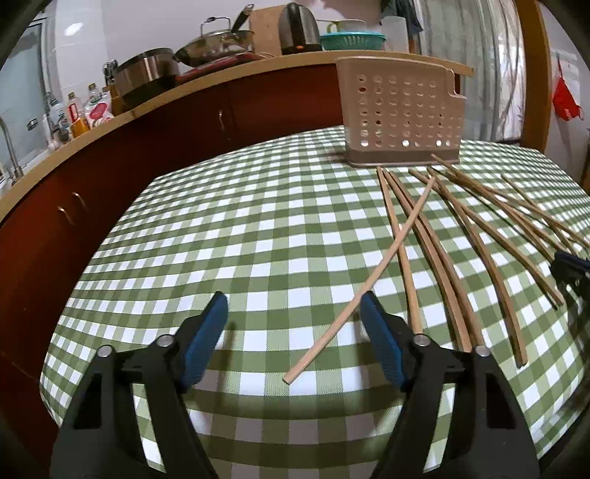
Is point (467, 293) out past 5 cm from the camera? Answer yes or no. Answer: yes
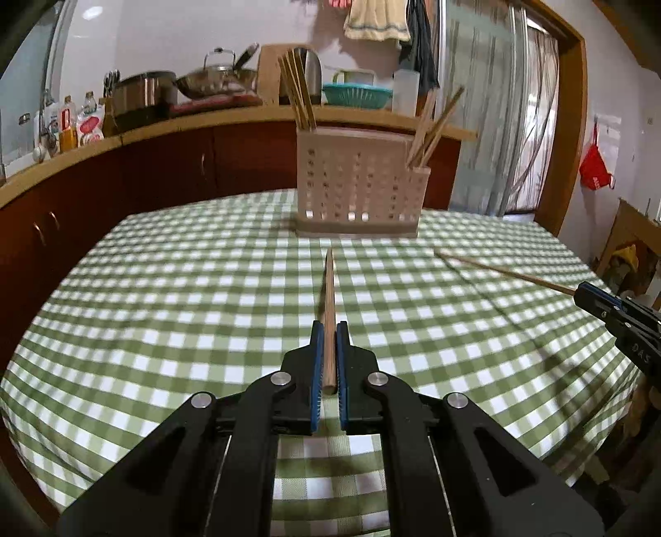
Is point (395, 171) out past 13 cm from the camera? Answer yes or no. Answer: yes
